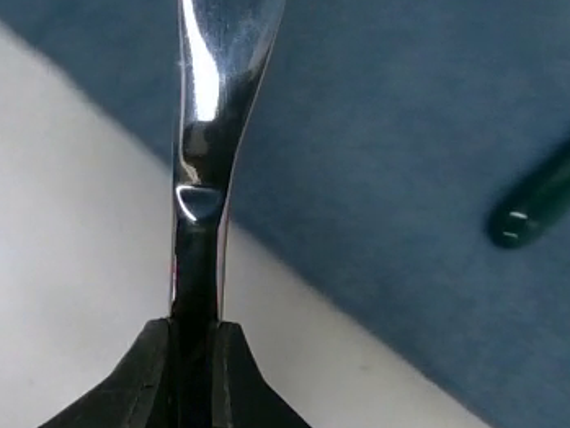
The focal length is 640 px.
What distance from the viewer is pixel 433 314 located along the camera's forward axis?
223 millimetres

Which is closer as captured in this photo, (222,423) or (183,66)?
(222,423)

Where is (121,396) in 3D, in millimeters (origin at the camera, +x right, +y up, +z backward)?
(-25, -28, -95)

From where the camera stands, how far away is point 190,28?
0.12 metres

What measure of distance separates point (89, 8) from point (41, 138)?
0.04m

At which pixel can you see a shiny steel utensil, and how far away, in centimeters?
(222, 31), 12.4 centimeters

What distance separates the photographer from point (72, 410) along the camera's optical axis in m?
0.09

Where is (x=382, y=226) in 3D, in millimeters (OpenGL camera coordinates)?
(31, -4, -213)

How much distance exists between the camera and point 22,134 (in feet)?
0.63

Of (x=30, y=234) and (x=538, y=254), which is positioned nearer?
(x=30, y=234)

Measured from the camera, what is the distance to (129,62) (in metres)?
0.19

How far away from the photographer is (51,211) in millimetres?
198

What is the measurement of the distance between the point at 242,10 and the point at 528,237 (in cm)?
13.7

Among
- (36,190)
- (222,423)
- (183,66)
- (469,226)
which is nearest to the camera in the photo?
(222,423)

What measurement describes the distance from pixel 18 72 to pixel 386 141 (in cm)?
11.5

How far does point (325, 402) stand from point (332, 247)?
0.06 meters

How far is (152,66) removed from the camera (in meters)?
0.19

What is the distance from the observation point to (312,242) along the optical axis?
0.690 ft
